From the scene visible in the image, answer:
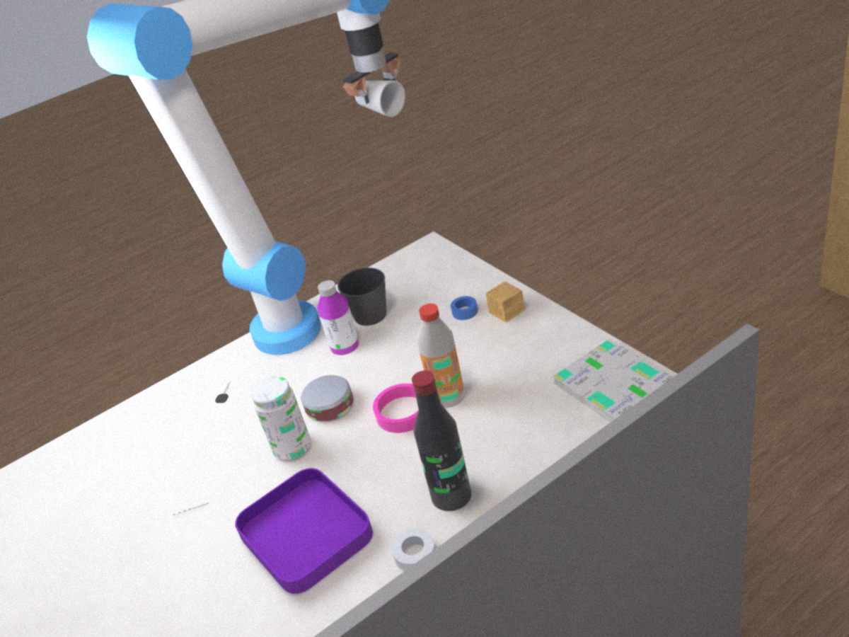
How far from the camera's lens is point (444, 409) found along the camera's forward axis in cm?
117.4

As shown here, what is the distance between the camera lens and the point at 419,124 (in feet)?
13.42

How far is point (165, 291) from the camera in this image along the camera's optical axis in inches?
131.26

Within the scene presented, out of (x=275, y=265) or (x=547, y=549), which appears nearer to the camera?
(x=547, y=549)

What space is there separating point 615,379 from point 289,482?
1.745 feet

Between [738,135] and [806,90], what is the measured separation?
464mm

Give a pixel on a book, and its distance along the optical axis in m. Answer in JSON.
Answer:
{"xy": [610, 379], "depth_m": 1.386}

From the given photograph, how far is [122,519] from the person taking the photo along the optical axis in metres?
1.36

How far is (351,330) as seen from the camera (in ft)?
5.14

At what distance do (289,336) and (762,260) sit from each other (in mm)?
1827

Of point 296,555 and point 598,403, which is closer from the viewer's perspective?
point 296,555

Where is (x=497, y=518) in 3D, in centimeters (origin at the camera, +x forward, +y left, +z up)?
(103.1, -8.6, -23.5)

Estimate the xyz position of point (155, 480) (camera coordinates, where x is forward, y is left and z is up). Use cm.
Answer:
(141.4, 43.5, -26.1)

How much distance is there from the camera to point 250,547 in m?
1.24

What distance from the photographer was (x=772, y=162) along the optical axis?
10.742 ft

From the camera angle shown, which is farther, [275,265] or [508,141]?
[508,141]

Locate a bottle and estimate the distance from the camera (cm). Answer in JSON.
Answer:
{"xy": [439, 447], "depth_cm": 117.5}

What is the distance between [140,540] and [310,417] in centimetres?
32.2

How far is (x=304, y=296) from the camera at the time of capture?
3133mm
